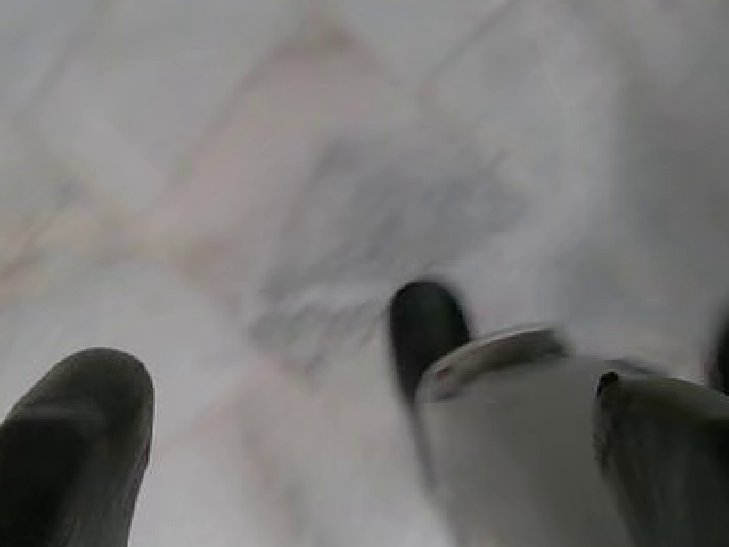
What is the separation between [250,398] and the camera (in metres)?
0.619

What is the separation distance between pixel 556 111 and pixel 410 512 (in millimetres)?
362

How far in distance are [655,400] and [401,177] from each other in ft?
1.773

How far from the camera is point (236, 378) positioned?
24.37 inches

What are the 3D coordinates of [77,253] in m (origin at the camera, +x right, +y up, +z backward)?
(-0.249, 0.017, -0.617)

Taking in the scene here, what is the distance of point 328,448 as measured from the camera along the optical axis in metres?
0.619

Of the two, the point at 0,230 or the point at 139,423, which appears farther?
the point at 0,230

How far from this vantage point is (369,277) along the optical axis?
0.619 m

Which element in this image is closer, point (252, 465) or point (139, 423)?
point (139, 423)

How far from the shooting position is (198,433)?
0.617 meters

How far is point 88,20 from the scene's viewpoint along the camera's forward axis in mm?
629

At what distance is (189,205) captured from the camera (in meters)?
0.618

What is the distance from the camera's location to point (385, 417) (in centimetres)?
62.1

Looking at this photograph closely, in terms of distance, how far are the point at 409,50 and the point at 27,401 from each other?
0.594m

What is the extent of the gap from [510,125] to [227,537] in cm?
43.0

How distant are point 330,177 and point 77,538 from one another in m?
0.567

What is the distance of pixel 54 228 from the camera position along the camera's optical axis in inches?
24.36

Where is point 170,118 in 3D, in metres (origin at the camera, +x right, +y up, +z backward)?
(-0.167, 0.133, -0.622)

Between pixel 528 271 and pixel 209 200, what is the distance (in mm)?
278

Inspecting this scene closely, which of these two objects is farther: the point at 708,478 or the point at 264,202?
the point at 264,202

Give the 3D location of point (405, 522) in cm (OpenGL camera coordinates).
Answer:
(3.6, -21.4, -61.1)
